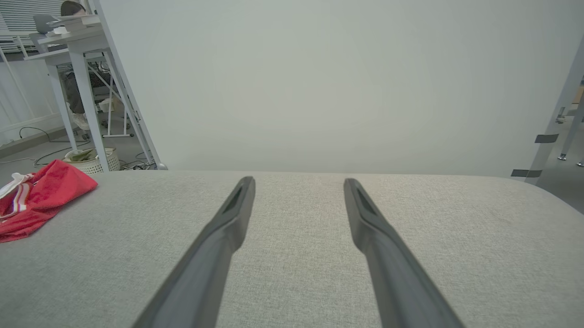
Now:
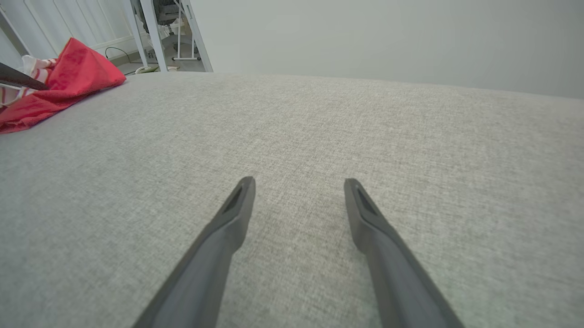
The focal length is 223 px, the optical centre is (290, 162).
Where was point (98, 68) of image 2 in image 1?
[78, 180]
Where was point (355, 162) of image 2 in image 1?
[265, 232]
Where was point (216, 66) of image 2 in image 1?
[162, 156]
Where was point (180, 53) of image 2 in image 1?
[111, 130]
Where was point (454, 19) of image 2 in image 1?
[324, 129]
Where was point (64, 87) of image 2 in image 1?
[46, 197]
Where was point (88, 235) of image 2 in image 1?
[142, 290]
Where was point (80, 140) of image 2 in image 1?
[94, 241]
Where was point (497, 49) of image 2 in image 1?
[350, 144]
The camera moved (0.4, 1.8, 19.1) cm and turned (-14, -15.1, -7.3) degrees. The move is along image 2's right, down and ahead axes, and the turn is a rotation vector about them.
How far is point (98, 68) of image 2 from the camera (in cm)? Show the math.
In image 1: (78, 180)
Lens distortion: too large to triangulate
Depth: about 34.5 cm
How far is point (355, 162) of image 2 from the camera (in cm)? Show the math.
In image 1: (265, 232)
Lens distortion: small
Without the rotation = (265, 232) rotated by (14, 15.1, 7.3) degrees = (319, 175)
Disparity in x = 319 - 355 = -36 px
Pixels from centre = 319 - 290 = 29 px
Depth = (focal length * move right - pixels from centre * move ahead) / disparity = (223 * 0.4 - 29 * 19.1) / (-36) = (89.2 - 553.9) / (-36) = -464.7 / (-36) = 12.9 cm
